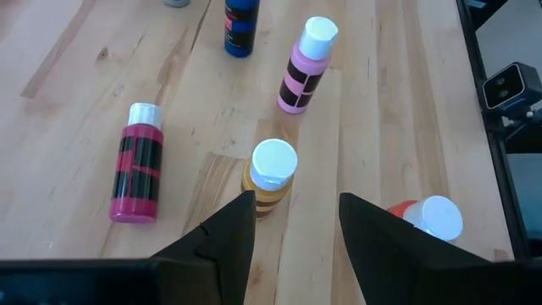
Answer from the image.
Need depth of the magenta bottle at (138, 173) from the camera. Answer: 207 millimetres.
